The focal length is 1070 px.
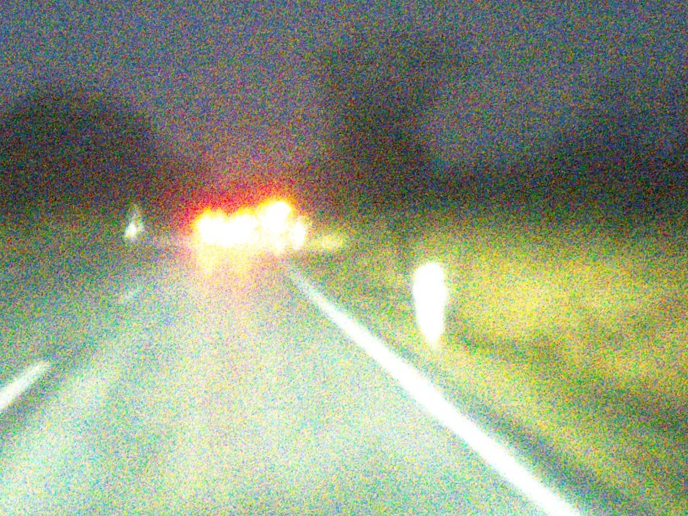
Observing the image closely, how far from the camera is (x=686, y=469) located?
23.0 feet

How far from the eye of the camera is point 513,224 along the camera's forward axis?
27.2 m

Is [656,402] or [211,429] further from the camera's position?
[656,402]

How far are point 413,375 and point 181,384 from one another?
2337 millimetres

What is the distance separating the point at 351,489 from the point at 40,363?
545 cm

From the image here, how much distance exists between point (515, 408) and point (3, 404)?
414 cm

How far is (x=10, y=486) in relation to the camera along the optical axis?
234 inches

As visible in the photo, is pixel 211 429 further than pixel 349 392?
No

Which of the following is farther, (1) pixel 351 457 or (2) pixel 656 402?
(2) pixel 656 402

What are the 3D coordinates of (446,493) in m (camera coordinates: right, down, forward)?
(0.55, 1.22, 5.97)

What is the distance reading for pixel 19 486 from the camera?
231 inches

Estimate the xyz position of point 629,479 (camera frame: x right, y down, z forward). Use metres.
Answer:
(1.67, 1.24, 6.56)

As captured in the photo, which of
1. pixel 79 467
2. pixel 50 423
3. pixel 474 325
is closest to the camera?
pixel 79 467

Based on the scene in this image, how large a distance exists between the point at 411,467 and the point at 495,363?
4.88 metres

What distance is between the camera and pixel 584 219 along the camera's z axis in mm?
22891

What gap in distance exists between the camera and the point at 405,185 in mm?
59908

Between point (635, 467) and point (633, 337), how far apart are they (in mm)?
7100

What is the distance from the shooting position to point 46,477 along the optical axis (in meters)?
6.21

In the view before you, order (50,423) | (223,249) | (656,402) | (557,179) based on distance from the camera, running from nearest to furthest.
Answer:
(50,423) → (656,402) → (557,179) → (223,249)

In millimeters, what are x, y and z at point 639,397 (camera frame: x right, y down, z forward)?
(2783, 1257, 10560)

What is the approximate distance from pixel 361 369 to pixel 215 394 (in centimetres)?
228

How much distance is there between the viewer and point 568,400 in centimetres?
937

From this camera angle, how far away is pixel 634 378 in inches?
469
